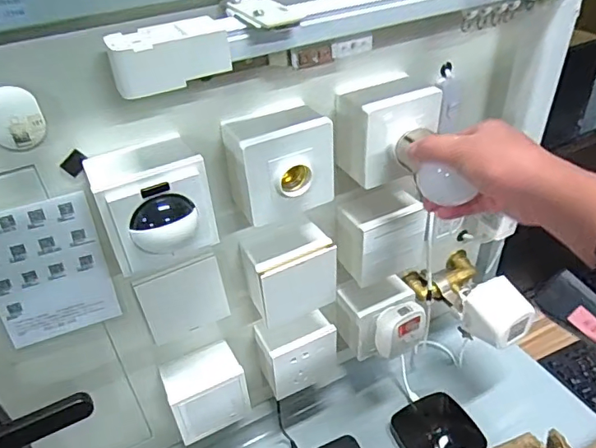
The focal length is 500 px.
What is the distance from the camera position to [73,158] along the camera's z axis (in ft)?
1.335

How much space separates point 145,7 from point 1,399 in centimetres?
40.4

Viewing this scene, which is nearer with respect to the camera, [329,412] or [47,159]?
[47,159]

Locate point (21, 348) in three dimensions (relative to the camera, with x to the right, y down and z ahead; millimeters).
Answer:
(-269, 121, 479)

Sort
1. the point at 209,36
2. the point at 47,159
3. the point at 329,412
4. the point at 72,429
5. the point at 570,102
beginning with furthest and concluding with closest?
1. the point at 570,102
2. the point at 329,412
3. the point at 72,429
4. the point at 47,159
5. the point at 209,36

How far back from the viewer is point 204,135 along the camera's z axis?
449 mm

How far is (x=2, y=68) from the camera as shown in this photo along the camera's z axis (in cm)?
35.1

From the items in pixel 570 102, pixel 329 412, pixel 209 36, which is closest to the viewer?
pixel 209 36

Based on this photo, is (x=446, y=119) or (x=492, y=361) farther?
(x=492, y=361)

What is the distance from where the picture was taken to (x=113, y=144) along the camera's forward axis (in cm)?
41.4

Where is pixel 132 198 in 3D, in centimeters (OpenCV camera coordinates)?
(-12.5, -2.0, 37.6)

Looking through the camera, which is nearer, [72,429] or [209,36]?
[209,36]

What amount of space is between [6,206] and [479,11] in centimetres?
44.8

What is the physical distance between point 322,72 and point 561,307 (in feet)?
0.948

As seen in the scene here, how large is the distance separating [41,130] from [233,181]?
0.172 m

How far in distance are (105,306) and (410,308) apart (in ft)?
1.142

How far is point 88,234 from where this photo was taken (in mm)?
444

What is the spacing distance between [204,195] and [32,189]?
0.140 metres

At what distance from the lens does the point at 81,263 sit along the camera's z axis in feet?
1.503

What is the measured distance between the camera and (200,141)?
1.476ft

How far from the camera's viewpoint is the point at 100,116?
39.8 cm

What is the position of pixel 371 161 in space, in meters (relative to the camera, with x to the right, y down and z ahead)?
(0.071, -0.060, 0.480)

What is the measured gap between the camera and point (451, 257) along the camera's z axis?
2.473 ft
